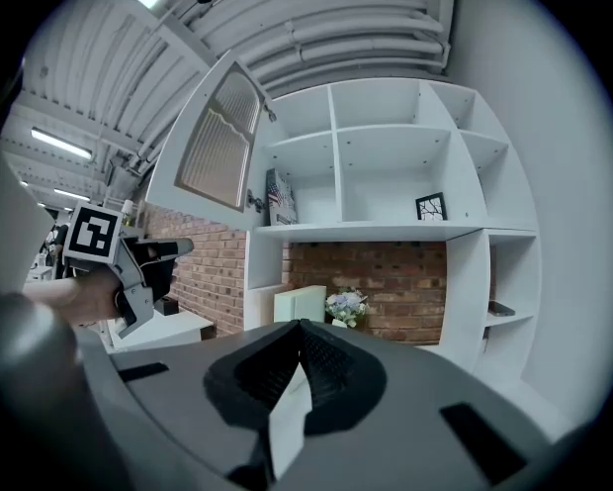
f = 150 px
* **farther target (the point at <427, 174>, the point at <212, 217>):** point at <427, 174>
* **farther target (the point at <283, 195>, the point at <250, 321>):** point at <283, 195>
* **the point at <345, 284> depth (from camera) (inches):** 24.6
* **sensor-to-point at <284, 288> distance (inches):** 22.0
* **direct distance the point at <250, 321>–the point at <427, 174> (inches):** 34.1
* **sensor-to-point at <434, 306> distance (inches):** 19.4
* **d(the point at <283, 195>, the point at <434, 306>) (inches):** 30.6
